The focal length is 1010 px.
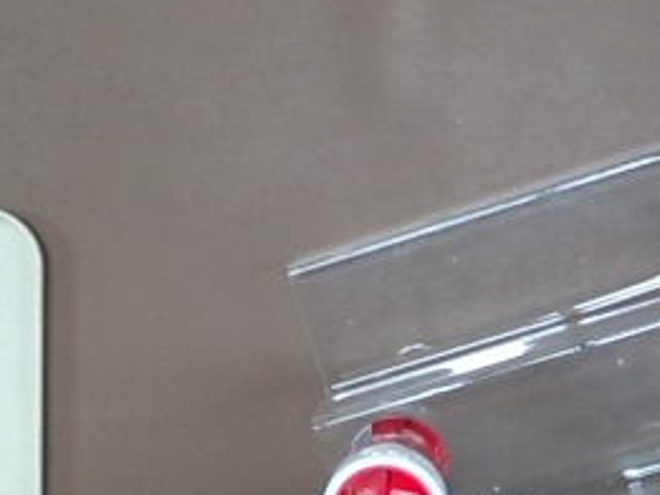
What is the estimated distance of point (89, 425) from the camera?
2.013ft

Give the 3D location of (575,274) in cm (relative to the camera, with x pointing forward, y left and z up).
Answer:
(56.4, -14.0, -1.5)

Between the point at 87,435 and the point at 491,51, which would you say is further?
the point at 87,435

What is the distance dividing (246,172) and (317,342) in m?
0.106

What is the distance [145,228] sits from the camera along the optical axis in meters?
0.603

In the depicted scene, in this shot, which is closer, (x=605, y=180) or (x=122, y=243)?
(x=605, y=180)

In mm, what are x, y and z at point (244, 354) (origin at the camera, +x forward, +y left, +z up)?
(598, 50, -64)

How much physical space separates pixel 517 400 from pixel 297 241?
0.157 m

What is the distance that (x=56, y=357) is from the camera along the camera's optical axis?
615 millimetres

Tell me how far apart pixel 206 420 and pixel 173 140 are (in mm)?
166

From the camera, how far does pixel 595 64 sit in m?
0.559

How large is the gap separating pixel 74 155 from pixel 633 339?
1.119ft

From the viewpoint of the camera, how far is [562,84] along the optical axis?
561mm

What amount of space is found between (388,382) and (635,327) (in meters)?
0.146

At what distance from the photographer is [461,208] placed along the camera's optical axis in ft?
1.868

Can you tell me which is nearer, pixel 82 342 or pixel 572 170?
pixel 572 170

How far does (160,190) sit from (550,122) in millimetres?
228

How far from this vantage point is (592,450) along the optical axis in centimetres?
56.8

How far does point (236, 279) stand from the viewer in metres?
0.596

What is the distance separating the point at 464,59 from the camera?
0.569m

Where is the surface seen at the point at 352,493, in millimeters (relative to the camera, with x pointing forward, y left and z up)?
(399, -9, -99)
